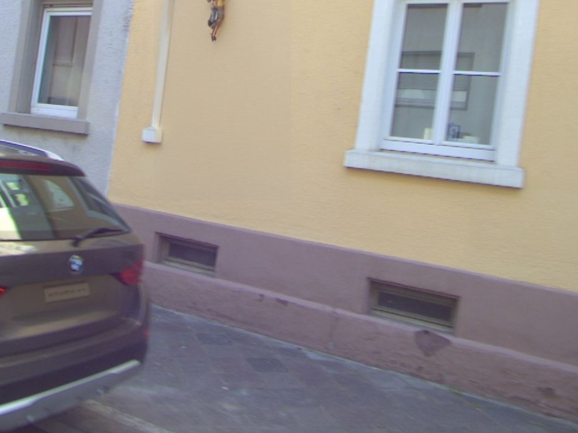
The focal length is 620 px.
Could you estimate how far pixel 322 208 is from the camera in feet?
19.2

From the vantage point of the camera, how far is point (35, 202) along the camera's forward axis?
3.59m

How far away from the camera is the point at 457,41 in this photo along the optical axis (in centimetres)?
558

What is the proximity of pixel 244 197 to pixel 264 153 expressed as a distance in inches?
18.6

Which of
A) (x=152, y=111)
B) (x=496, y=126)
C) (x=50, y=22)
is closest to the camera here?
(x=496, y=126)

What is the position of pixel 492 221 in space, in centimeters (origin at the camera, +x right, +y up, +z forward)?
(164, -3, 525)

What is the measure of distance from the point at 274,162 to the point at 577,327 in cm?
285

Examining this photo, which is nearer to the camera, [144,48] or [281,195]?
[281,195]

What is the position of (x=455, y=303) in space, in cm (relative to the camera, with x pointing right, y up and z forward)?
(138, -69, 543)

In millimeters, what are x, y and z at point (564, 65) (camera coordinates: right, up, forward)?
(2167, 1164, 5081)

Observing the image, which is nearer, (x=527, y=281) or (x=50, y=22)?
(x=527, y=281)

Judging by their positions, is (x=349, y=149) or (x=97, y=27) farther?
(x=97, y=27)

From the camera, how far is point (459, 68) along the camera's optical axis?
5.97 meters

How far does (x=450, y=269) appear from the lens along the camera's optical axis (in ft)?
17.5

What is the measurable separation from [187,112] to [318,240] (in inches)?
85.1

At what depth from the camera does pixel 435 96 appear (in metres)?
6.07

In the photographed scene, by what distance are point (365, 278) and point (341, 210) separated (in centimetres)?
63

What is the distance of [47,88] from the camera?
7.89 meters

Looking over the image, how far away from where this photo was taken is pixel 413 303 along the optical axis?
222 inches

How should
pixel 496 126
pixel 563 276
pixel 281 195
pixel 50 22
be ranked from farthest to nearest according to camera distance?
pixel 50 22
pixel 281 195
pixel 496 126
pixel 563 276

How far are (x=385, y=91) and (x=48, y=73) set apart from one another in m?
4.70

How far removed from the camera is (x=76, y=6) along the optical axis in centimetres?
731

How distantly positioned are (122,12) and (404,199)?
12.5 ft
